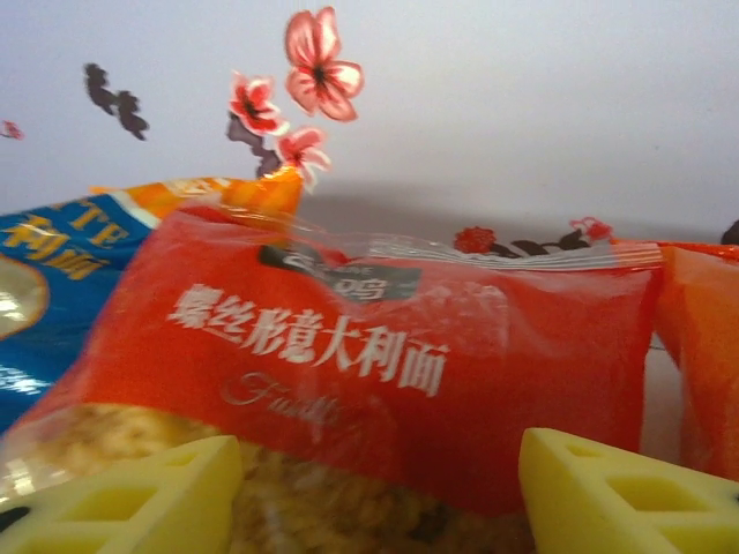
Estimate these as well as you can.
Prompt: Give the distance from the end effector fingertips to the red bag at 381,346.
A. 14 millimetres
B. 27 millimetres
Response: B.

